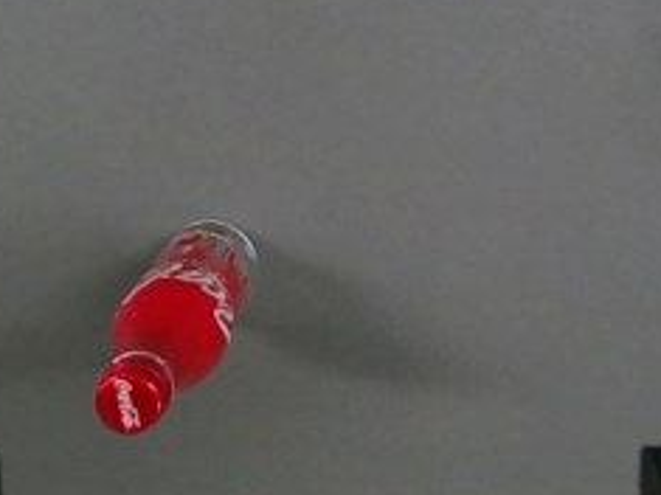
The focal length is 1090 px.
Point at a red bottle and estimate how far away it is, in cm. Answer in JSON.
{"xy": [172, 322], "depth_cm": 47.7}
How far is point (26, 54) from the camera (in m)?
0.60
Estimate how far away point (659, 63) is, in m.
0.59
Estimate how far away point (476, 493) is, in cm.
62.7
